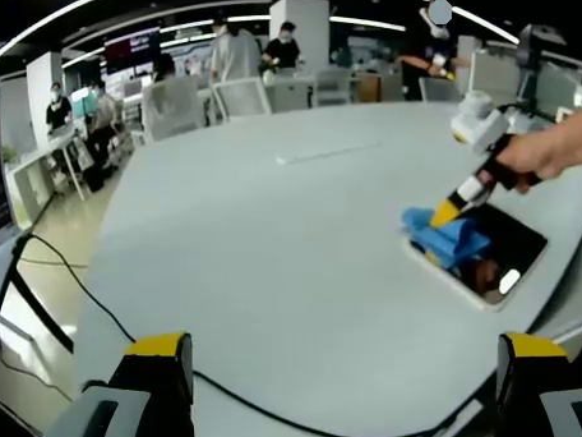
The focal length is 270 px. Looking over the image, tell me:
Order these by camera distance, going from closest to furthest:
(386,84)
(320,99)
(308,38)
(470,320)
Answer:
1. (470,320)
2. (320,99)
3. (386,84)
4. (308,38)

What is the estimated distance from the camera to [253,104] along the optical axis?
1.866 metres

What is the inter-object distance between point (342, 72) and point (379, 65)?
2440 mm

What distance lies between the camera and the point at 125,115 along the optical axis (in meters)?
3.725

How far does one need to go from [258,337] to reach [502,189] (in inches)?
22.67

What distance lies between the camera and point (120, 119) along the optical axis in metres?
3.687

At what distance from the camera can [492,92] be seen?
1076 millimetres

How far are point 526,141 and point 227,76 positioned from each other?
245.3 centimetres

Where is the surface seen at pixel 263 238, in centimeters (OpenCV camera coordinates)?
(-4.2, 3.0, 41.0)

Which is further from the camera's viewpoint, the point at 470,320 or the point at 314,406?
the point at 470,320

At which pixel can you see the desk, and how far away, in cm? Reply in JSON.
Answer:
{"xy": [299, 237], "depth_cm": 40.6}

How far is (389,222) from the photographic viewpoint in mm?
411

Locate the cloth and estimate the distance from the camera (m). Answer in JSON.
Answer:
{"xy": [447, 237], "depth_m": 0.324}

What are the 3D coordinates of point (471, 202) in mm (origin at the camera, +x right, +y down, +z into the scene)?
(237, -21, 301)

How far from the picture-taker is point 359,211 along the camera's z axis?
44.8 cm

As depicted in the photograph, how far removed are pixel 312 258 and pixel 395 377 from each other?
19.3 cm

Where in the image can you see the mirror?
[504, 252]

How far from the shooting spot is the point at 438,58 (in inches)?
52.20

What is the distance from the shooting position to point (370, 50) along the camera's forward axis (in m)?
4.775

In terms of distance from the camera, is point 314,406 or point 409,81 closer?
point 314,406
